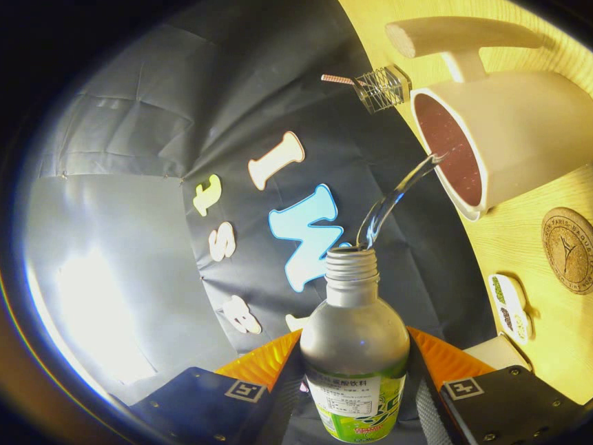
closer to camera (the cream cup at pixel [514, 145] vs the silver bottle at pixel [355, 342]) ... The cream cup.
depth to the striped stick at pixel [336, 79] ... 349 mm.
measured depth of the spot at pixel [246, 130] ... 1088 mm.
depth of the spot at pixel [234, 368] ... 86 mm.
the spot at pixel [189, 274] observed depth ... 1375 mm.
